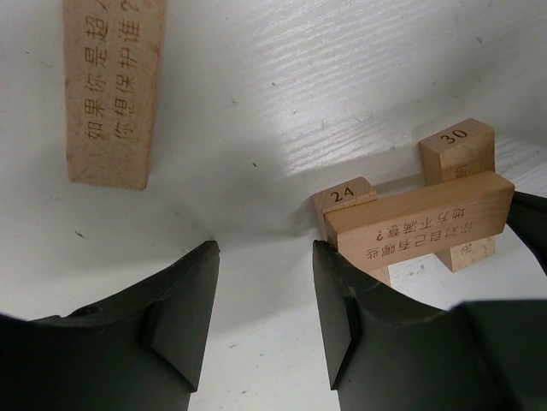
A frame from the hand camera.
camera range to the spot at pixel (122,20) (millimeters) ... 88
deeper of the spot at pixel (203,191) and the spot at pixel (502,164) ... spot at pixel (502,164)
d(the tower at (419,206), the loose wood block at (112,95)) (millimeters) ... 112
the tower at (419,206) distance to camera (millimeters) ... 127
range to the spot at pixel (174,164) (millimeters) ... 126
